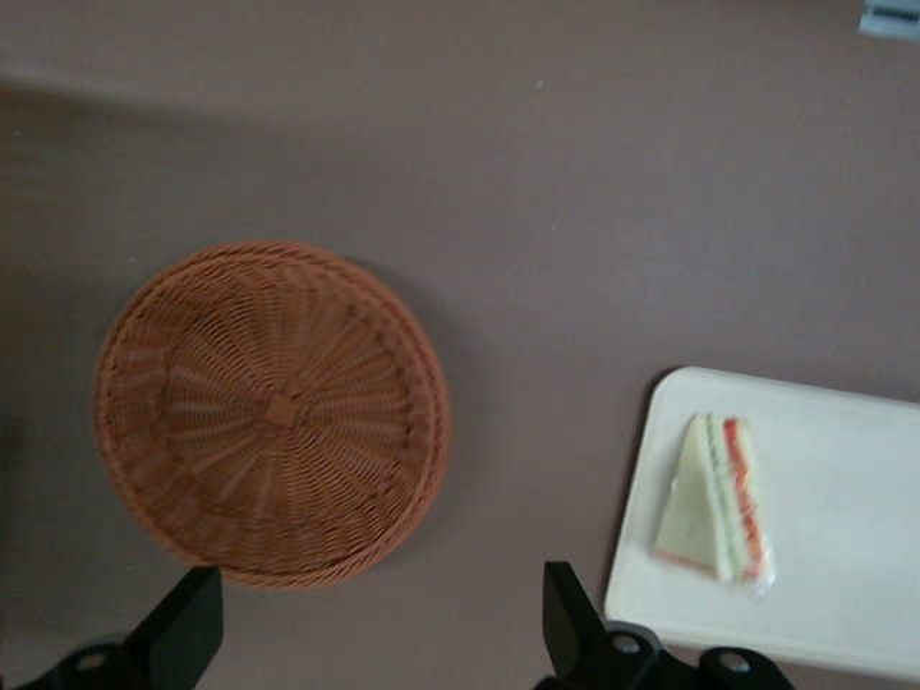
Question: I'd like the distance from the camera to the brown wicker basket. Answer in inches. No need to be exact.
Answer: 19

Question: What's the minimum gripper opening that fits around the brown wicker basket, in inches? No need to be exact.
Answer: 11

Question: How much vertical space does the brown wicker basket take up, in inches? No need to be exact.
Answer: 2

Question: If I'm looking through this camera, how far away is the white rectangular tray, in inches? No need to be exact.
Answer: 21

